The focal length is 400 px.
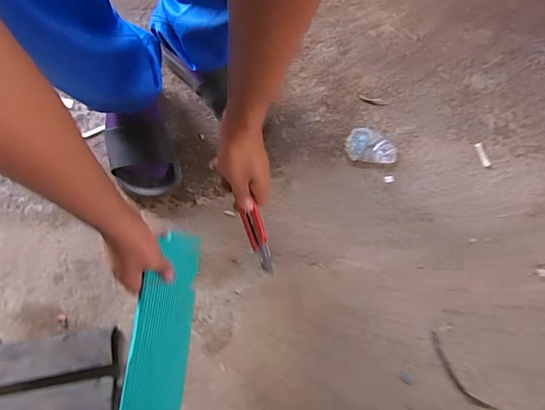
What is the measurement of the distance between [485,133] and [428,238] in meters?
0.28

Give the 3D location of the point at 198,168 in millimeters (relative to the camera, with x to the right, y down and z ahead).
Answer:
(-137, -67, 773)

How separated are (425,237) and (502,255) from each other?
147mm

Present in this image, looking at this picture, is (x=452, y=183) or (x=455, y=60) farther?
(x=455, y=60)

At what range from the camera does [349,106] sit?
0.84 m

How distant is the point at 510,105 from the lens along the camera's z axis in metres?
0.83

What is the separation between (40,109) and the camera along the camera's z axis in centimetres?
36.2

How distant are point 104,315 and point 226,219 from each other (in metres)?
0.26

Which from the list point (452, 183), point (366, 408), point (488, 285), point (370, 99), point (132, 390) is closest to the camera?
point (132, 390)

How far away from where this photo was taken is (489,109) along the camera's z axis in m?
0.84

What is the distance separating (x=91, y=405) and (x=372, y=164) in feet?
2.10

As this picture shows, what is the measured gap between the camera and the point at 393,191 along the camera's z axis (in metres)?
0.77

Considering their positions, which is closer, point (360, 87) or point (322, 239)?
point (322, 239)

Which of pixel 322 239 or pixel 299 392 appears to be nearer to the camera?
pixel 299 392

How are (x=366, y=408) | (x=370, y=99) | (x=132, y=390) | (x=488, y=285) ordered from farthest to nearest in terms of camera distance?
(x=370, y=99)
(x=488, y=285)
(x=366, y=408)
(x=132, y=390)

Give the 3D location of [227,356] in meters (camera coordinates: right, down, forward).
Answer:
(-0.074, 0.255, 0.662)

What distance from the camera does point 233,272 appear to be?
71.6 centimetres

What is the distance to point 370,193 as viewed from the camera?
30.50 inches

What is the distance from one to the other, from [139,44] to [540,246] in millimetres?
805

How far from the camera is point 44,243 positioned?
71.5 centimetres

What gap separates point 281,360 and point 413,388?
22.4 centimetres

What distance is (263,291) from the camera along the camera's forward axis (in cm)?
70.1

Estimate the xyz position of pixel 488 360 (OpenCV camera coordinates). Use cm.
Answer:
(37.5, 27.0, 65.0)
